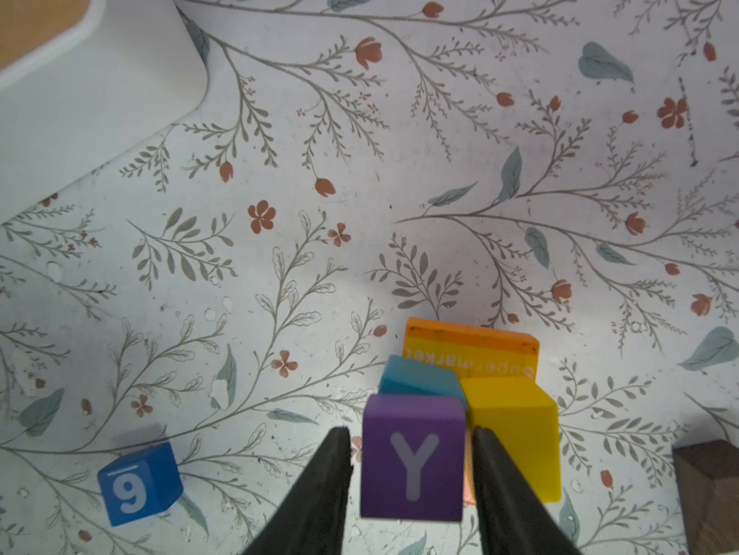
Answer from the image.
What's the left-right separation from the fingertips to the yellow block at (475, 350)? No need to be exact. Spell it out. Right by three centimetres.
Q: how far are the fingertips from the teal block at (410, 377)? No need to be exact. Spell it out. Two centimetres.
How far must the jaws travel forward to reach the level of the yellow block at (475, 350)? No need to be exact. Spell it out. Four centimetres.
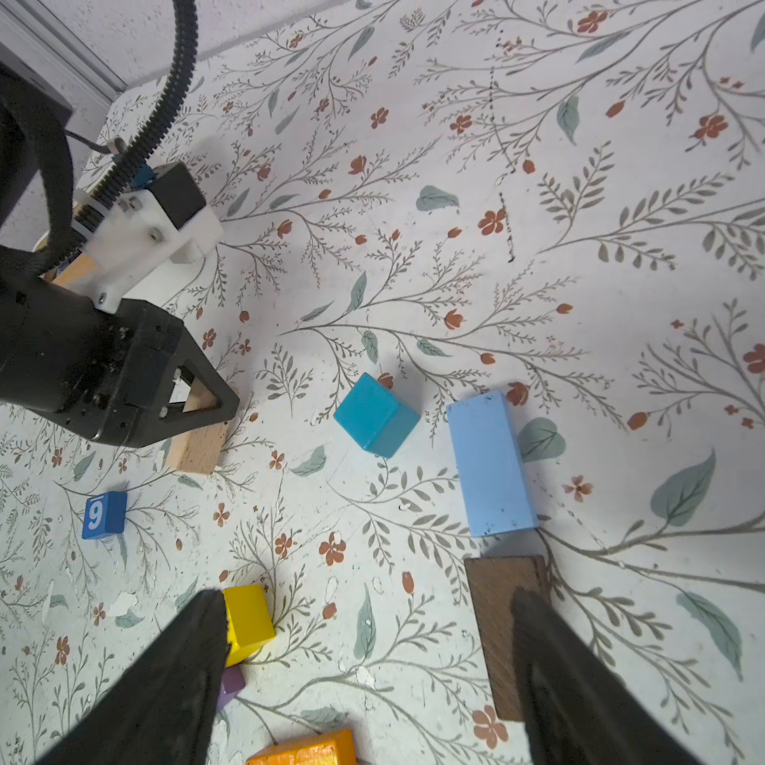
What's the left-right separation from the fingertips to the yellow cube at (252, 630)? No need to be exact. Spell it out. Left by six centimetres.
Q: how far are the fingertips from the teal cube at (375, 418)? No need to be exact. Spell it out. Thirteen centimetres.
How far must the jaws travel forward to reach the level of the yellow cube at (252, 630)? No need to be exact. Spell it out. Nine centimetres.
